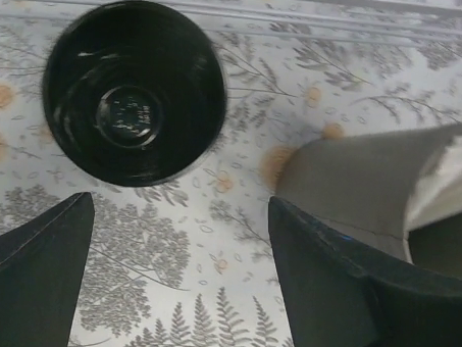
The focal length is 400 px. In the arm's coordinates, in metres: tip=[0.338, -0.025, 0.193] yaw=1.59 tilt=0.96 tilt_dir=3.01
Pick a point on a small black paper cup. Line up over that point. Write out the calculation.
Small black paper cup: pixel (135, 95)
Going straight down, the gripper lands at: (135, 195)
Error right in the picture ≈ -0.006 m
Error up in the picture ≈ 0.070 m
Picture right, in the arm's axes = (cos(yaw), sin(yaw)) = (cos(1.59), sin(1.59)) = (-0.019, 1.000)
Picture up, in the arm's axes = (-sin(yaw), cos(yaw)) = (-1.000, -0.019)
Move = error right × picture right + error up × picture up = -0.006 × (-0.019, 1.000) + 0.070 × (-1.000, -0.019) = (-0.070, -0.007) m
New position = tip + move = (0.338, -0.025) + (-0.070, -0.007) = (0.268, -0.032) m
Length of the move = √((-0.070)² + (-0.007)²) = 0.070 m
Lined up already (within 0.02 m)? 0.070 ≥ 0.02, so no
